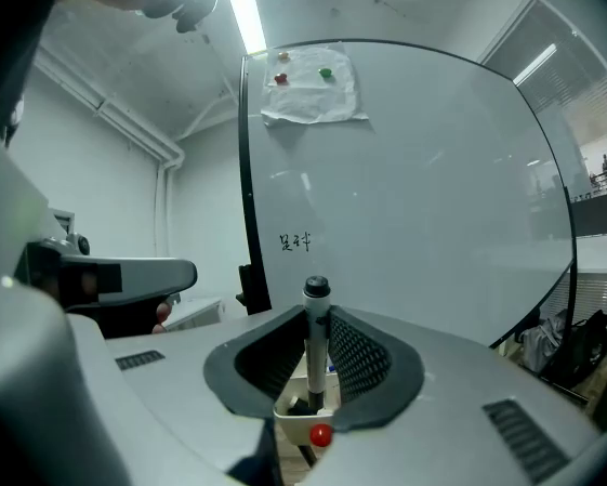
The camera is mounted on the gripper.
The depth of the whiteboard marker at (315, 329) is 4.0 inches.
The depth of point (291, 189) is 10.1 inches.
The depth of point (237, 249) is 80.0 inches.
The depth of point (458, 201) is 9.2 inches.
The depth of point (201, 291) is 80.5 inches.
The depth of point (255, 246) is 10.1 inches.
